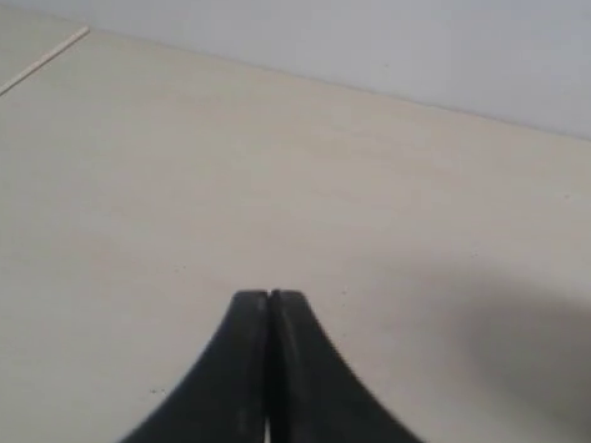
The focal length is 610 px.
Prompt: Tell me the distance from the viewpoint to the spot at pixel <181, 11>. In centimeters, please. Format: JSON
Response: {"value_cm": 66.3}

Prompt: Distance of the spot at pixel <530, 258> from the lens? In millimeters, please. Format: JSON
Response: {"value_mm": 483}

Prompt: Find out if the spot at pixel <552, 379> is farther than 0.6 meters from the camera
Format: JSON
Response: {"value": false}

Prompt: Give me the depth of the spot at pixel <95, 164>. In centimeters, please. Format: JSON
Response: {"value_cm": 49.6}

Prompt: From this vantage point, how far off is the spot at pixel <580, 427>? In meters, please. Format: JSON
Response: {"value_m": 0.369}

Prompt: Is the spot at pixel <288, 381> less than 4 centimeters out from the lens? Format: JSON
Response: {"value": false}

